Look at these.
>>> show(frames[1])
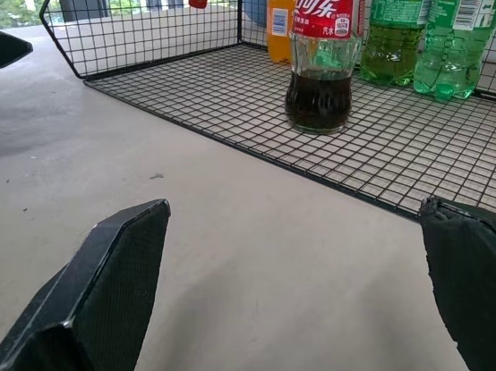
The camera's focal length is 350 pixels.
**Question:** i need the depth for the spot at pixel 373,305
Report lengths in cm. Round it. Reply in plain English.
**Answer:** Measured from the camera, the spot at pixel 373,305 is 15 cm away.

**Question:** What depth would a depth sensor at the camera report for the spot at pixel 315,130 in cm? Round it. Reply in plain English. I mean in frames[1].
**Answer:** The scene depth at the spot at pixel 315,130 is 30 cm.

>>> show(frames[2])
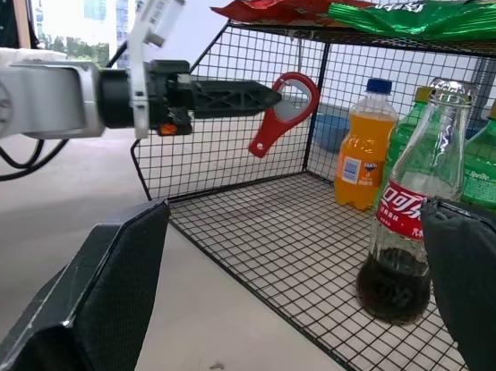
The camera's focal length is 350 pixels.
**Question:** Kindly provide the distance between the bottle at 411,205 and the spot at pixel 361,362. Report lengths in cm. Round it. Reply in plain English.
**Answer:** Measured in 3D, the distance from the bottle at 411,205 to the spot at pixel 361,362 is 11 cm.

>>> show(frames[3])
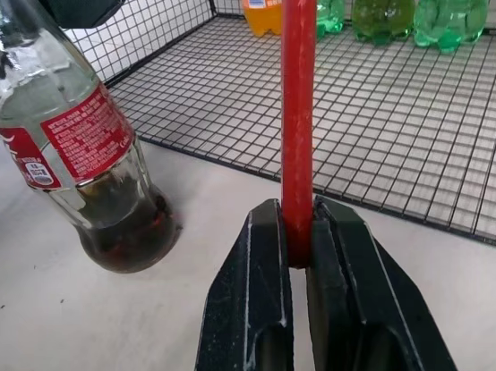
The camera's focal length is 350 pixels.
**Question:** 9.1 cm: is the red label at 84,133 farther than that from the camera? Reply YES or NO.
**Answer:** YES

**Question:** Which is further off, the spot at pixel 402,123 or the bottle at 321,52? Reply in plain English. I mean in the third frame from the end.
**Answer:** Comparing the bottle at 321,52 and the spot at pixel 402,123, the more distant object is the spot at pixel 402,123.

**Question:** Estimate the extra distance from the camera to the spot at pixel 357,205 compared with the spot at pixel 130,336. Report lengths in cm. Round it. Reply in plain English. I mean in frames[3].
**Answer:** Compared with the spot at pixel 130,336, the spot at pixel 357,205 is farther from the lens by 3 cm.

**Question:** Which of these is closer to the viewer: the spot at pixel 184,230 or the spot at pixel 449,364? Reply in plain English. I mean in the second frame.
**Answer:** Depth-wise, of the spot at pixel 184,230 and the spot at pixel 449,364, the nearer is the spot at pixel 449,364.

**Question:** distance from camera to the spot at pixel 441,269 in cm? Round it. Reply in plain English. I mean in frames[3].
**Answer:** Along the camera's viewing axis, the spot at pixel 441,269 is 18 cm out.

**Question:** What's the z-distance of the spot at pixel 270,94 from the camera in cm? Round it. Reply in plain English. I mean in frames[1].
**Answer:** The z-distance from the camera to the spot at pixel 270,94 is 38 cm.

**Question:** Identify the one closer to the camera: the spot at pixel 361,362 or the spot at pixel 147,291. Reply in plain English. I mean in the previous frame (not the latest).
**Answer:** From the camera's viewpoint, the closer of the spot at pixel 361,362 and the spot at pixel 147,291 is the spot at pixel 147,291.

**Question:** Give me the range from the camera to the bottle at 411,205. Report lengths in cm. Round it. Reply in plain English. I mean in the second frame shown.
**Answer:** The picture puts the bottle at 411,205 at a depth of 23 cm.

